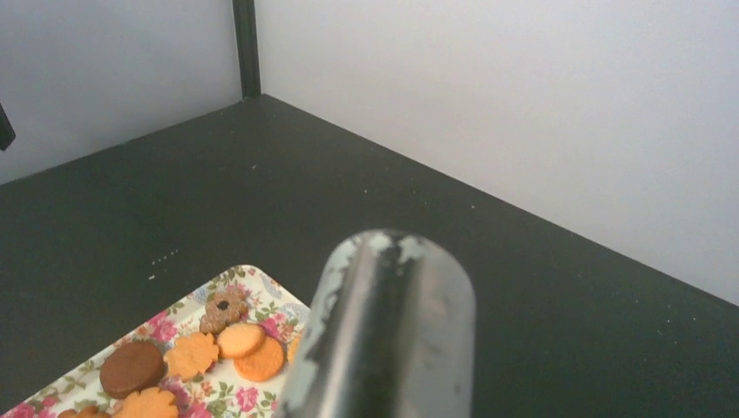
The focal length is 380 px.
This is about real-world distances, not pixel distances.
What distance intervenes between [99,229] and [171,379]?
23.0 centimetres

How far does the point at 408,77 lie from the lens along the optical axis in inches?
23.42

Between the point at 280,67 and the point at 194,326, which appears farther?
the point at 280,67

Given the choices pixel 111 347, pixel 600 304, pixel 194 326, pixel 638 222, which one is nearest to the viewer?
pixel 111 347

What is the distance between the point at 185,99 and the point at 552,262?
2.234ft

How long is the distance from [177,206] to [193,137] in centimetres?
18.5

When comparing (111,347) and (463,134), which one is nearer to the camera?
(111,347)

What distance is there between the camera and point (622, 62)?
0.42 meters

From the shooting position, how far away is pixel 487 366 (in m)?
0.35

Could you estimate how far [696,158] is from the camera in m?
0.42

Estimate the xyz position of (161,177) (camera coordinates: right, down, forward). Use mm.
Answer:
(-285, -46, 525)

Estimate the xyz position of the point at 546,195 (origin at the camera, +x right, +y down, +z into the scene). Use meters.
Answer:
(0.267, -0.022, 0.552)

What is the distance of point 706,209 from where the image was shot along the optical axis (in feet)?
1.45

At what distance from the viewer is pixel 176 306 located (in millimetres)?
350

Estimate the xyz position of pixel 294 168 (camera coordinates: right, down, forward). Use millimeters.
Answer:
(-108, -63, 572)

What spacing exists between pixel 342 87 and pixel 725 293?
0.63 metres

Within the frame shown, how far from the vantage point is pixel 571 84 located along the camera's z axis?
46.4cm

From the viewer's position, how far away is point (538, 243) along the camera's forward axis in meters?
0.49

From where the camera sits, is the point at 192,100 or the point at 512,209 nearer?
the point at 512,209

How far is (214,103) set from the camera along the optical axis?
0.77 meters

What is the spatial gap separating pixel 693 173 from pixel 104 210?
0.71 meters

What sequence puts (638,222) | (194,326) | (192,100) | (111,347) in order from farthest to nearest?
(192,100) → (638,222) → (194,326) → (111,347)

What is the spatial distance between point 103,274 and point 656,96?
0.63m
